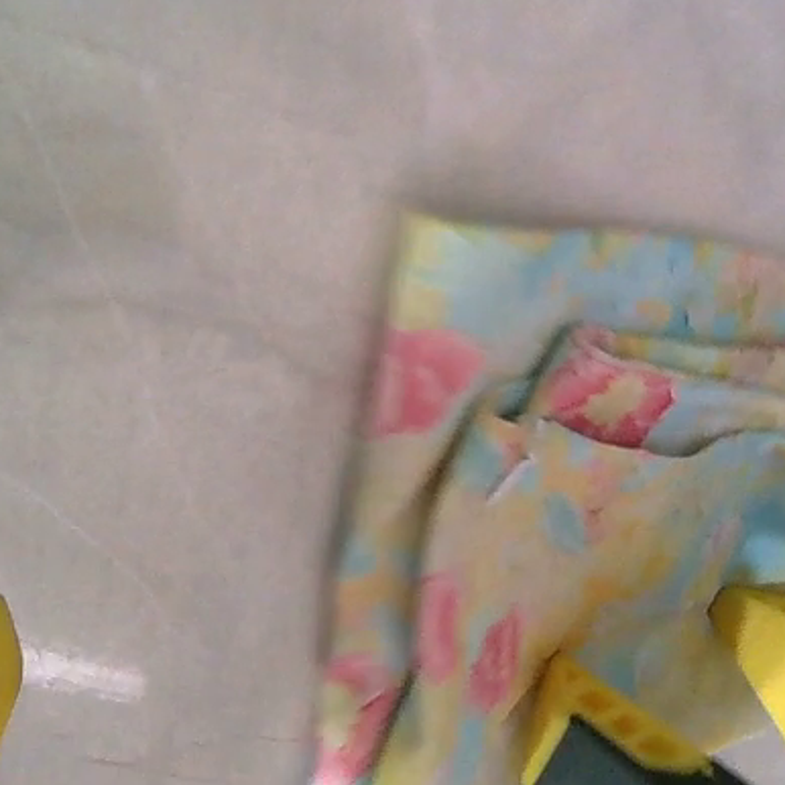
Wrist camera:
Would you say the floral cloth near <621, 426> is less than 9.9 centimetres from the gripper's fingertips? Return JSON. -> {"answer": false}
